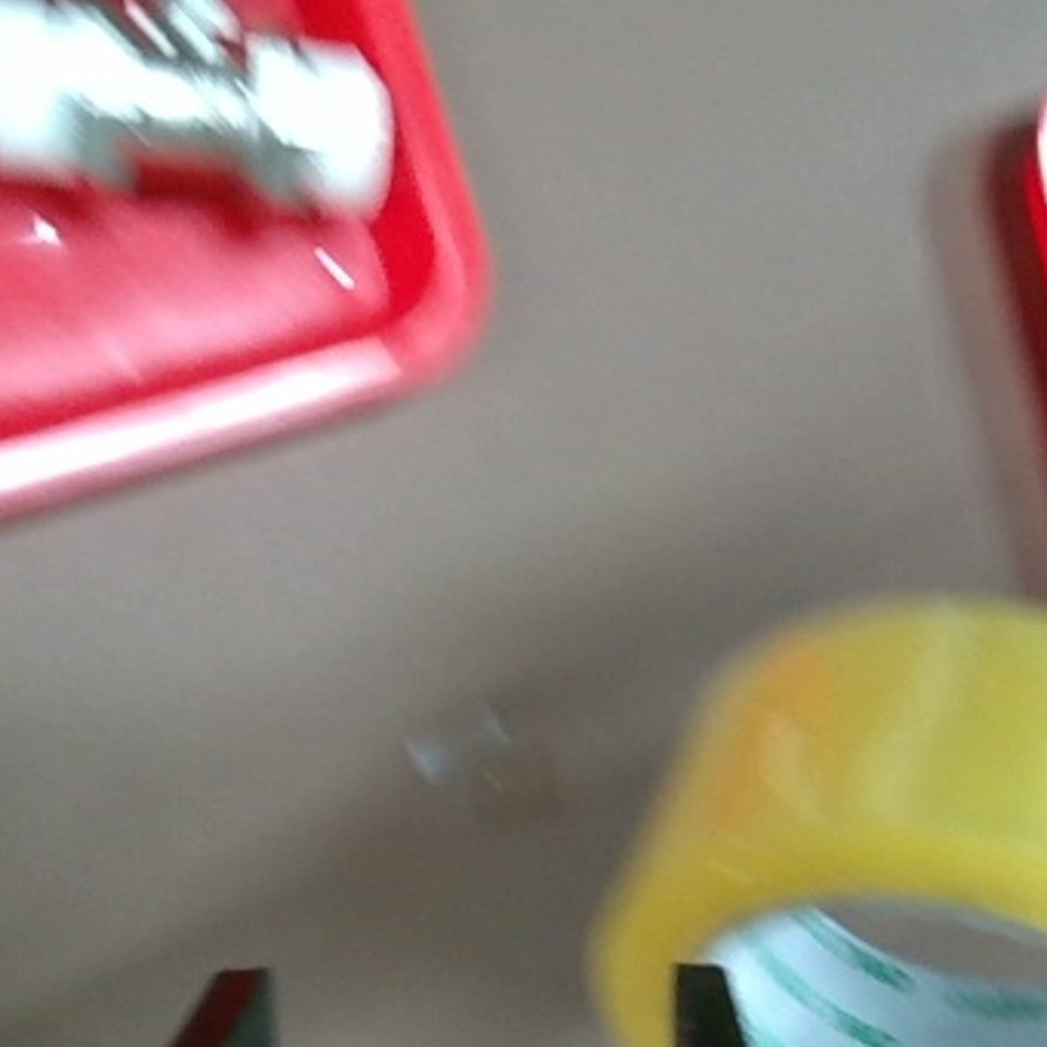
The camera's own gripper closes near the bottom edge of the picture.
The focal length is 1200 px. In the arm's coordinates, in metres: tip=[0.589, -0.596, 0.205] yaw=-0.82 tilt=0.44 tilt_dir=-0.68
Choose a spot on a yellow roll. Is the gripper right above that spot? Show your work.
Yellow roll: at (1026, 768)
Going straight down, the gripper lands at: (217, 771)
Error right in the picture ≈ 0.108 m
Error up in the picture ≈ 0.024 m
Picture right, in the arm's axes = (cos(yaw), sin(yaw)) = (cos(-0.82), sin(-0.82)) = (0.682, -0.731)
Picture up, in the arm's axes = (-sin(yaw), cos(yaw)) = (0.731, 0.682)
Move = error right · picture right + error up · picture up = 0.108 · (0.682, -0.731) + 0.024 · (0.731, 0.682) = (0.091, -0.063) m
Target = tip + move = (0.589, -0.596) + (0.091, -0.063) = (0.680, -0.659) m
Distance to move = √(0.091² + (-0.063)²) = 0.111 m
Lined up (within 0.02 m)? 0.111 ≥ 0.02, so no
